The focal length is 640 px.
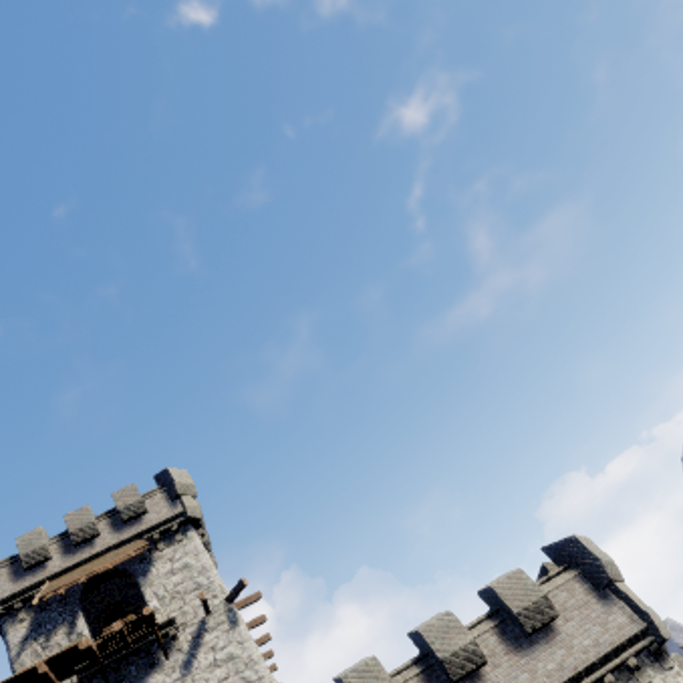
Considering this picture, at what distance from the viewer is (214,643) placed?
26.7 m

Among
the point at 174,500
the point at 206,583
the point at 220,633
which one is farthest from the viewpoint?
the point at 174,500

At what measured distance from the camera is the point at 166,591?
28444 millimetres

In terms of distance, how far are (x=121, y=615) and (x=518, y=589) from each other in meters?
23.8

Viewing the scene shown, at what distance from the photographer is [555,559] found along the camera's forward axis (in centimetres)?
2401

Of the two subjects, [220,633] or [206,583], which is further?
[206,583]

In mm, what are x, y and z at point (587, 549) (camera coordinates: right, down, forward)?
(8201, 7782, 23499)

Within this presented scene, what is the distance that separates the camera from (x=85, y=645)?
24140 millimetres

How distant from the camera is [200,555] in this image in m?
29.9

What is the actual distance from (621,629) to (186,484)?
20165 mm

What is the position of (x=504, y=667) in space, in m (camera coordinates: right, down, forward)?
(4.92, 10.82, 20.80)

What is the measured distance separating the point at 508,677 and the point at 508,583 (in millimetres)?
2995

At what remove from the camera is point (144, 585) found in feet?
93.3

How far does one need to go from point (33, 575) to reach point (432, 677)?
1927cm

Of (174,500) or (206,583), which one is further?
(174,500)

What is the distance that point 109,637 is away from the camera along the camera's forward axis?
25256mm

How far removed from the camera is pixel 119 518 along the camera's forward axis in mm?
30852

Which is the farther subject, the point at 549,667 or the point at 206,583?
the point at 206,583

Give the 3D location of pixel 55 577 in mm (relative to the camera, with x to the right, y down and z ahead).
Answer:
(-13775, 11983, 28390)

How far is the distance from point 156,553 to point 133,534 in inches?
56.2

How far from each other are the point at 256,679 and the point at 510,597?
11.2 metres

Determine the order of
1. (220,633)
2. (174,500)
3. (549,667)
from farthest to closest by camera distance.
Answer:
(174,500)
(220,633)
(549,667)

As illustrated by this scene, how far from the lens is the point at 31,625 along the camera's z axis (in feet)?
88.4
